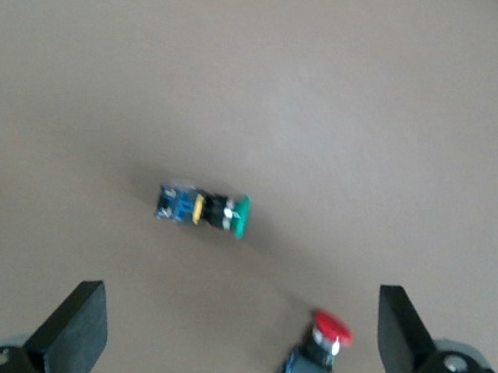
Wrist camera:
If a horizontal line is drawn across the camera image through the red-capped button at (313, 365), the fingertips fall above it.
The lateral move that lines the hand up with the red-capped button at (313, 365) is 4.4 cm right.
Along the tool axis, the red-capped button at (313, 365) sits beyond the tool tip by 22.1 cm.
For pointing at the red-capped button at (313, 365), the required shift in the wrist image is down.
